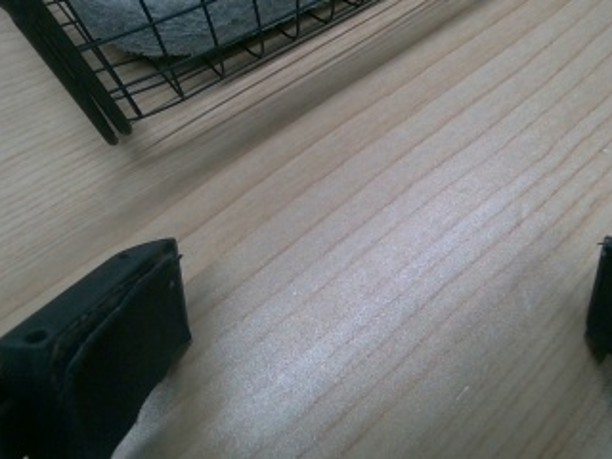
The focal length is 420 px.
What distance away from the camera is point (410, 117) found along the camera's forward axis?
12.2 cm

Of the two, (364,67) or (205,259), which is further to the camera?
(364,67)

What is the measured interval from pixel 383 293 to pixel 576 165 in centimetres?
6.7

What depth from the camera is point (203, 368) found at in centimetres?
9.5

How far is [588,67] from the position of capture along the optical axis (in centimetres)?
12.6

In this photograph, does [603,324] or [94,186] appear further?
[94,186]

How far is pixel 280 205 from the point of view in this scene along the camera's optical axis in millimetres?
113

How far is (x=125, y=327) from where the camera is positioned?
6.8 cm

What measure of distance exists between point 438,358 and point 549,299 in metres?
0.03

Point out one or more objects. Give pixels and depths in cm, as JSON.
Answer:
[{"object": "bare table", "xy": [396, 249], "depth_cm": 10.4}]

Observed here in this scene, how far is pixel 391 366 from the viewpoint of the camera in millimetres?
91

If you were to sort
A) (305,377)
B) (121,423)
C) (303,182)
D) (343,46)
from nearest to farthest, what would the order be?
1. (121,423)
2. (305,377)
3. (303,182)
4. (343,46)

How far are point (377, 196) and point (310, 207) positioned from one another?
0.02 metres

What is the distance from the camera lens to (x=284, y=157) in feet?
0.39

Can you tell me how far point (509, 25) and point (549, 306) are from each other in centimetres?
10.0

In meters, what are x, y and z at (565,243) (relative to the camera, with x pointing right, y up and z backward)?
(0.066, -0.004, -0.100)

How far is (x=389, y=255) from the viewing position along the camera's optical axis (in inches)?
4.06

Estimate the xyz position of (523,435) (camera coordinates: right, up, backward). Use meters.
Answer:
(0.045, -0.043, -0.082)
